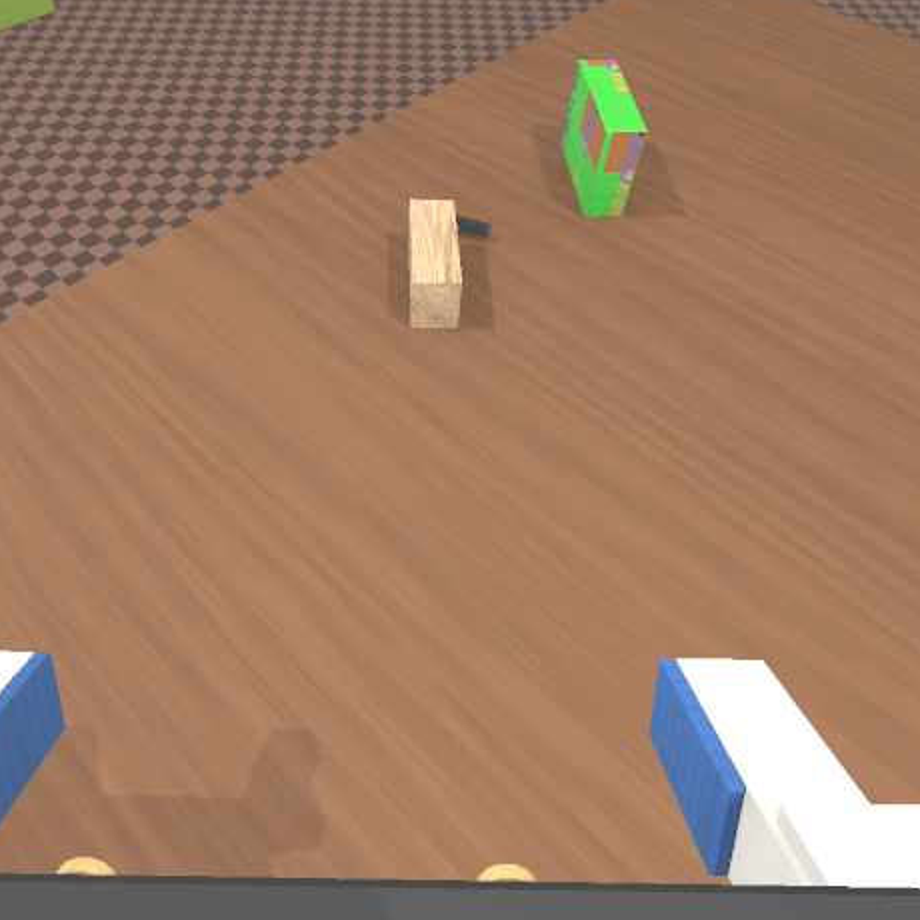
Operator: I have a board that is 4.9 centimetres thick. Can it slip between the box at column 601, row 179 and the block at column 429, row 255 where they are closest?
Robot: Yes
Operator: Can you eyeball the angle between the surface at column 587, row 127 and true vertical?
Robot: Approx. 0°
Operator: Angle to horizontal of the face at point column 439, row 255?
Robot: Approx. 0°
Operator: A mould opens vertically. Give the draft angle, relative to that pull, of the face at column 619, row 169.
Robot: Approx. 0°
